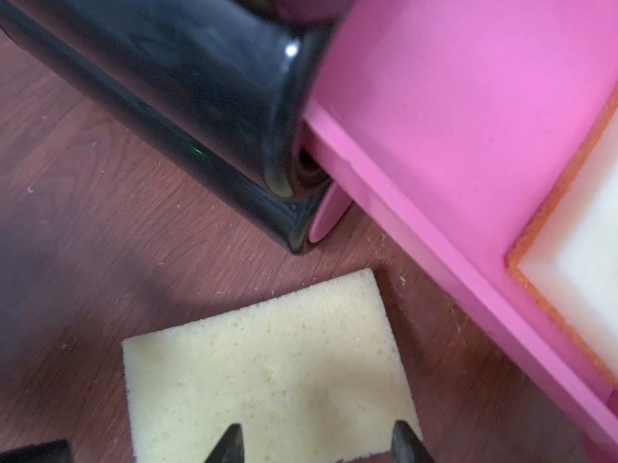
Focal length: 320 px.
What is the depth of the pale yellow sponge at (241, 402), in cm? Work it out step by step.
Real size ≈ 11.5 cm
Edge pixels: (132, 435), (399, 356)
Apparent size = √((399 - 132)² + (435 - 356)²) = 278 px
Depth = focal length × real size / apparent size = 320 × 11.5 / 278 = 13.2 cm
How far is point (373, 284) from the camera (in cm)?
15.1
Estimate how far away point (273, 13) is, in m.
0.062
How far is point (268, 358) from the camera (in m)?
0.139
